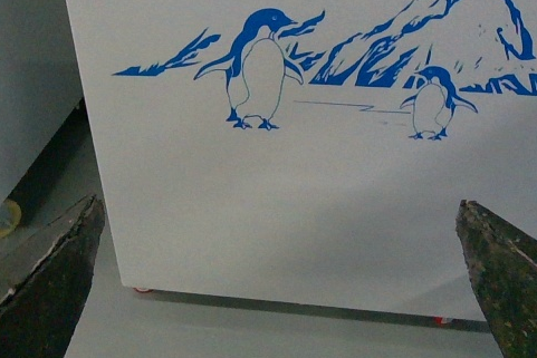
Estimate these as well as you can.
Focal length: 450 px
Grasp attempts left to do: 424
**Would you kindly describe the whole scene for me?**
A flat white surface with a blue print of two penguins and jagged, icy-looking shapes fills most of the view. Two dark, worn gripper fingers reach in from the left and right edges. A plain grey surface is visible below, with a darker gap and a small yellowish round item at the far left.

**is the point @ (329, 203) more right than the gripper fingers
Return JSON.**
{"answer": true}

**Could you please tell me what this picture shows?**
It shows a white panel or box printed with blue penguins and icy shapes, seen between two dark gripper fingers.

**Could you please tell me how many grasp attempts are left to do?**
There are 424 grasp attempts left to do.

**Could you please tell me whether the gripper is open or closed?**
The gripper is open.

